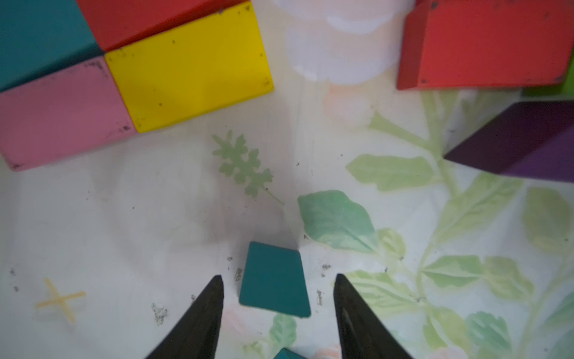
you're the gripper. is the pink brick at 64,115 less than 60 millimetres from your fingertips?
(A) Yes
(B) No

B

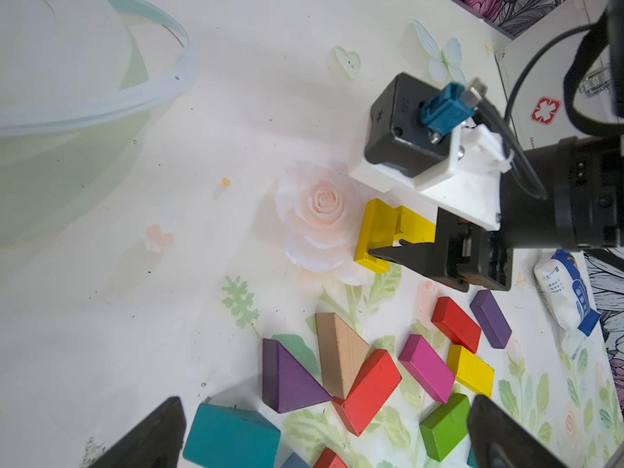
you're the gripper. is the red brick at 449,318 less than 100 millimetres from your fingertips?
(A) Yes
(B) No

B

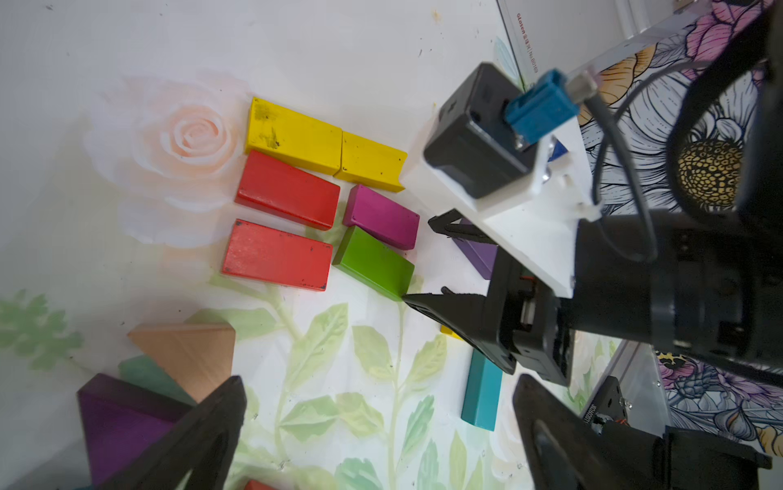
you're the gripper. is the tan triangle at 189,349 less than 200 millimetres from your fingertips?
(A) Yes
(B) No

A

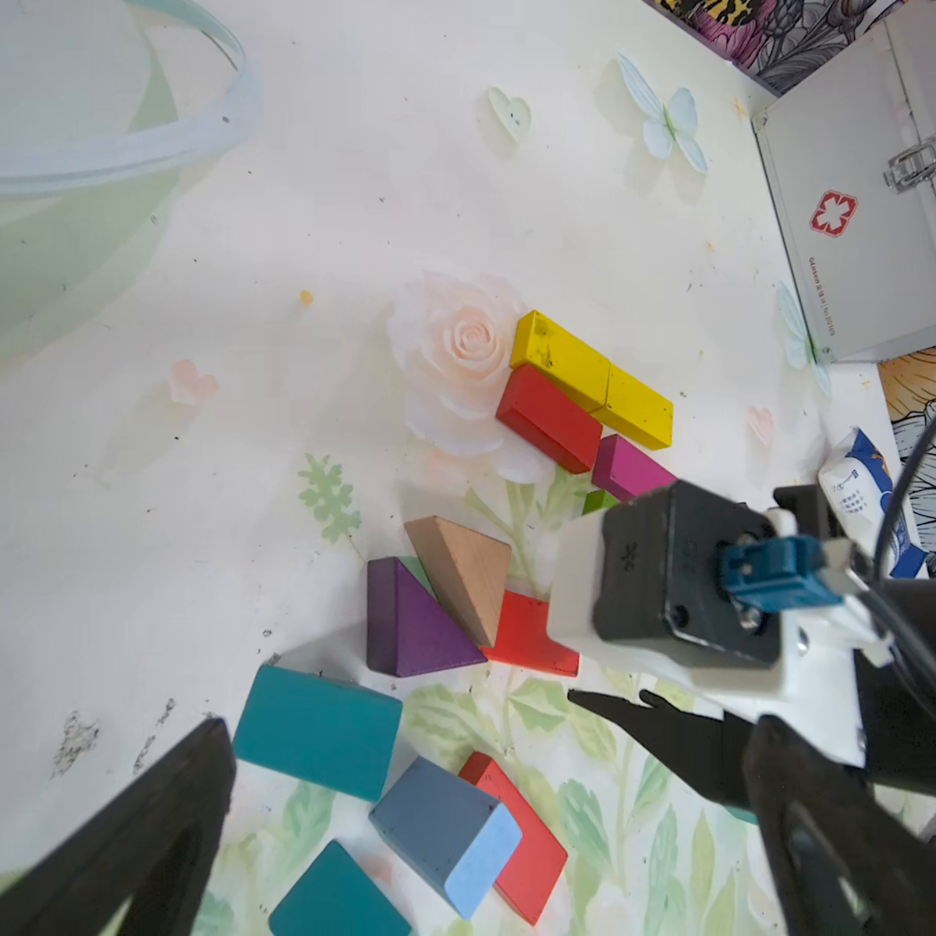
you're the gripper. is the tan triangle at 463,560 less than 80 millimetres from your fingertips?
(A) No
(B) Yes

A

